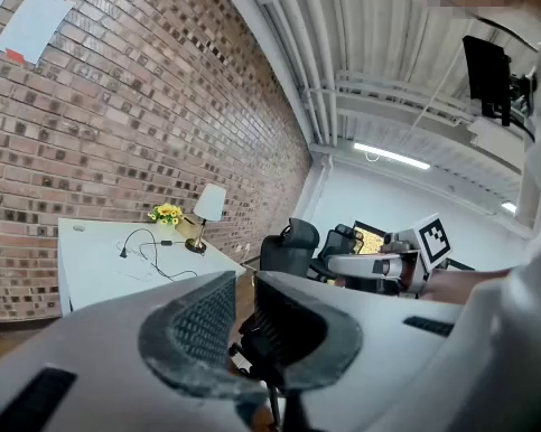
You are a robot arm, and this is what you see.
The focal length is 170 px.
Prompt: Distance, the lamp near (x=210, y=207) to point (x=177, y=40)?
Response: The estimated distance from point (x=177, y=40) to the lamp near (x=210, y=207) is 3.1 ft.

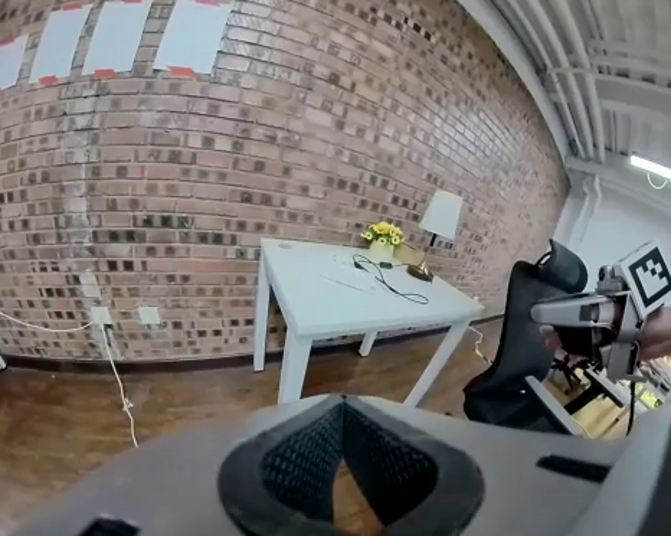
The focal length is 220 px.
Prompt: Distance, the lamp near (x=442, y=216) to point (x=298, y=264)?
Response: The estimated distance from point (x=298, y=264) to the lamp near (x=442, y=216) is 2.0 ft.

